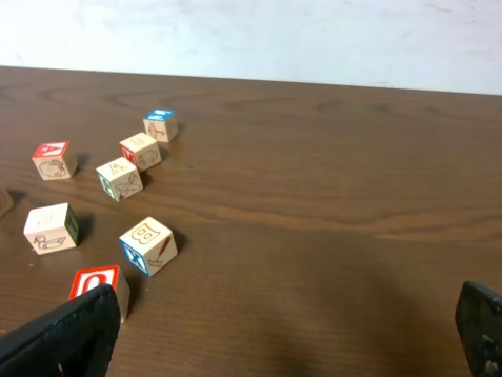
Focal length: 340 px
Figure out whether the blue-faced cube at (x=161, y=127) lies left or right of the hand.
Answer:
Left.
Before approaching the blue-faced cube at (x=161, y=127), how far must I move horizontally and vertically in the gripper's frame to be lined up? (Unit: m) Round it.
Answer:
Left by 0.15m, down by 0.03m.
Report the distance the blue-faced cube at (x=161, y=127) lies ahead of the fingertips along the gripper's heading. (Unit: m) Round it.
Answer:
0.33m.
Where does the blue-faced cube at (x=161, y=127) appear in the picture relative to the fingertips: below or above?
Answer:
Above.
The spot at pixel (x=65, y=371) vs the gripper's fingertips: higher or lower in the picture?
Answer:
Lower.
